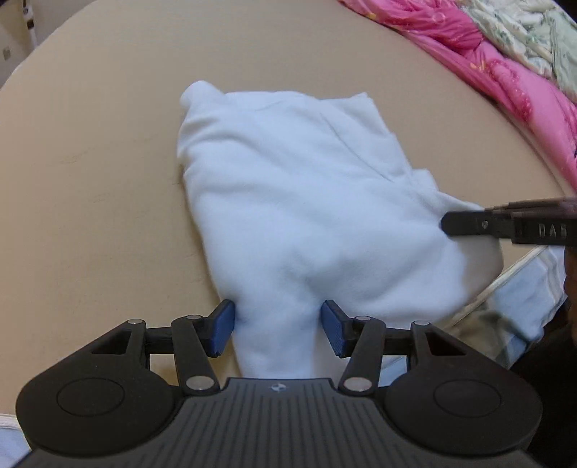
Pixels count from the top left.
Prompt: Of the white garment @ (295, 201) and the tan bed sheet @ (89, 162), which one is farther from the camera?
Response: the tan bed sheet

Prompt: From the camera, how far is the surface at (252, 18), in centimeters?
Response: Roughly 46.3 cm from the viewpoint.

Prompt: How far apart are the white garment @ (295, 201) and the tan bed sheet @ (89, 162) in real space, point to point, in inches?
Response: My estimate is 7.7 in.

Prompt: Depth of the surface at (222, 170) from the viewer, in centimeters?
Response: It's 16.1 cm away.

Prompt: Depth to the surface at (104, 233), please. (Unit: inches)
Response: 6.6 in, roughly.

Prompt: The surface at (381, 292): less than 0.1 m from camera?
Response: no

